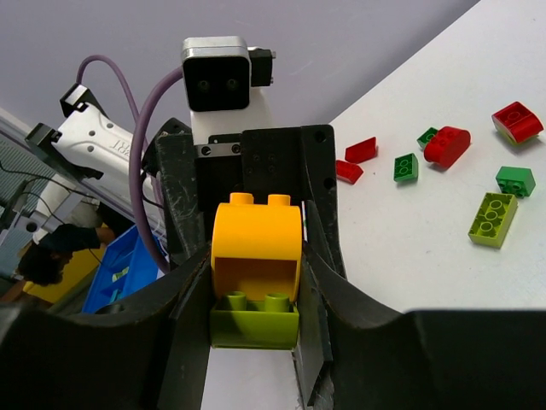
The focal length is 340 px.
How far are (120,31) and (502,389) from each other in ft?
2.656

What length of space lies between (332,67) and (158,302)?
31.16 inches

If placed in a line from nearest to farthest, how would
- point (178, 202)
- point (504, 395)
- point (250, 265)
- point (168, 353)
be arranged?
point (504, 395), point (168, 353), point (250, 265), point (178, 202)

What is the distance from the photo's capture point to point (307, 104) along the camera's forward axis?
0.815m

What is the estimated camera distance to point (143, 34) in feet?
2.217

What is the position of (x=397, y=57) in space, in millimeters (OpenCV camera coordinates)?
(290, -356, 777)

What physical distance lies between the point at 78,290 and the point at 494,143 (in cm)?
437.5

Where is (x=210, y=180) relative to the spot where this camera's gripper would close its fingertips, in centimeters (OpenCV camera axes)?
(-3.3, -3.5, 6.1)

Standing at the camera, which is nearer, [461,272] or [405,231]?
[461,272]

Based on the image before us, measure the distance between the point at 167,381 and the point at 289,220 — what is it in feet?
0.225

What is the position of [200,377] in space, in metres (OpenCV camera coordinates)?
(-0.023, 0.052, 0.102)

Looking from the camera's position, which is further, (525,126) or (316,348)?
(525,126)

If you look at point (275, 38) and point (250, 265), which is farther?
point (275, 38)

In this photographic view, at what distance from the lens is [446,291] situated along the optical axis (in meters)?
0.405

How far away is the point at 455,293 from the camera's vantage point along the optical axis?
39.7cm

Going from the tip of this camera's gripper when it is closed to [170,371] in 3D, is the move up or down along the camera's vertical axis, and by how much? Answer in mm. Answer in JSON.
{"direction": "down", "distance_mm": 18}

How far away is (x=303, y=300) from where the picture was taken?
0.354ft

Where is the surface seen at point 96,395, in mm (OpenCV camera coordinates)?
(-26, 27, 48)

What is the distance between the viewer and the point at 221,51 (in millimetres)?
205

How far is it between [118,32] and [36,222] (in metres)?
0.517

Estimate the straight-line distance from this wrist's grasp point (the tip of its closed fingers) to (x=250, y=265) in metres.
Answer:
0.031

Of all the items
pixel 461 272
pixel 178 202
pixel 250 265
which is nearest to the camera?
pixel 250 265

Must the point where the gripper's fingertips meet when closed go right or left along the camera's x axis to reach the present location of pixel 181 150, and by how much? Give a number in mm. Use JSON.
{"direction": "left", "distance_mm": 50}

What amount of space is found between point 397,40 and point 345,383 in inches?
33.54

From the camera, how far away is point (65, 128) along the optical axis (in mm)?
385

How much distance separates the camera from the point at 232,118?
236mm

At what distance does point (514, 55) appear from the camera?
54.9 cm
